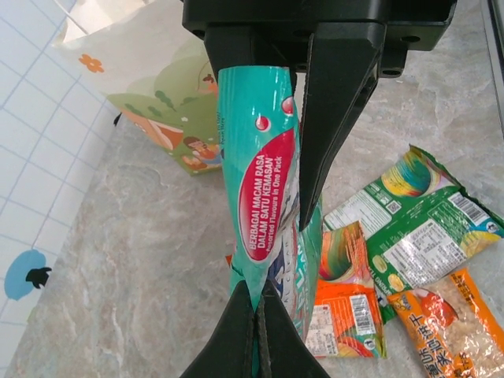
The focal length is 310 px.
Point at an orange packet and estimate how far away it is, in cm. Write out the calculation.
Location: (345, 328)
Endpoints: (345, 227), (345, 356)
Size in the image = 356 - 227 = 129 px
Real size ≈ 13.1 cm
Depth = focal length × real size / size in the image = 310 × 13.1 / 129 = 31.5 cm
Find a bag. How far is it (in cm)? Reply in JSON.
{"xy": [131, 47], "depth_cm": 30.4}
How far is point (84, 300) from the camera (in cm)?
50.8
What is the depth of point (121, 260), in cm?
51.3
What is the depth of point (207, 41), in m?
0.111
